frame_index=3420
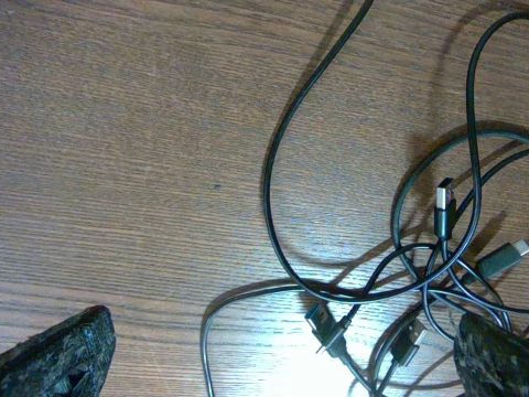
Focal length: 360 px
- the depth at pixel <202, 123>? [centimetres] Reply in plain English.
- The distance between the lens and pixel <202, 123> is 18.0cm.
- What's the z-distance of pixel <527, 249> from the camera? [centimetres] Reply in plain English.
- In this image, the depth of pixel <527, 249> is roughly 20.5cm.
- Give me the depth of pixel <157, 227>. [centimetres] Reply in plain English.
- The range from the camera to pixel <157, 227> is 19.5cm.
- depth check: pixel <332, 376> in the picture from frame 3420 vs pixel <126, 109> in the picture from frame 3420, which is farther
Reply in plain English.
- Depth comparison of pixel <332, 376> in the picture from frame 3420 and pixel <126, 109> in the picture from frame 3420: the farther is pixel <332, 376> in the picture from frame 3420.
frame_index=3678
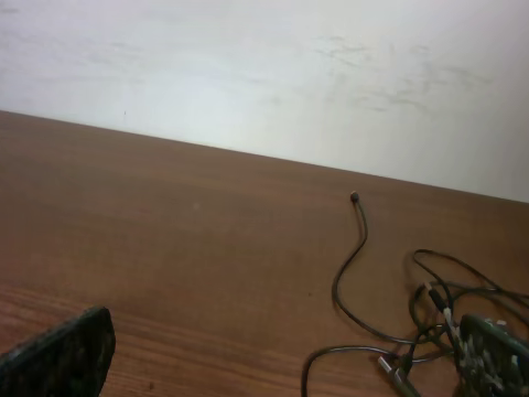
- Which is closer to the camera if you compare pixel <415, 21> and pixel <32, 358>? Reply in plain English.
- Between pixel <415, 21> and pixel <32, 358>, the one more in the foreground is pixel <32, 358>.
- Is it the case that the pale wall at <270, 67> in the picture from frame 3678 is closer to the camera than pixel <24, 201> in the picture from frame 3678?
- no
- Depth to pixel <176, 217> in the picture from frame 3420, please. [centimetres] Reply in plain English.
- The scene depth at pixel <176, 217> in the picture from frame 3420 is 19.4cm.
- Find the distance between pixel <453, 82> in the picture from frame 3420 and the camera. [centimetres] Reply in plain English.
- From where the picture was taken, pixel <453, 82> in the picture from frame 3420 is about 18.4cm away.
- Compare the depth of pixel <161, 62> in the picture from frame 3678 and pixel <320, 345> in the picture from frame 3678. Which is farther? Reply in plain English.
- Of pixel <161, 62> in the picture from frame 3678 and pixel <320, 345> in the picture from frame 3678, the more distant from the viewpoint is pixel <161, 62> in the picture from frame 3678.
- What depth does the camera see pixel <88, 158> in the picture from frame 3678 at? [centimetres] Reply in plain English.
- Pixel <88, 158> in the picture from frame 3678 sits 54.8cm from the camera.
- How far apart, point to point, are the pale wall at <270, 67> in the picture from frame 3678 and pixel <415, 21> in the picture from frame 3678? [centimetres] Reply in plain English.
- A straight line from the pale wall at <270, 67> in the picture from frame 3678 to pixel <415, 21> in the picture from frame 3678 would be 22.4cm long.
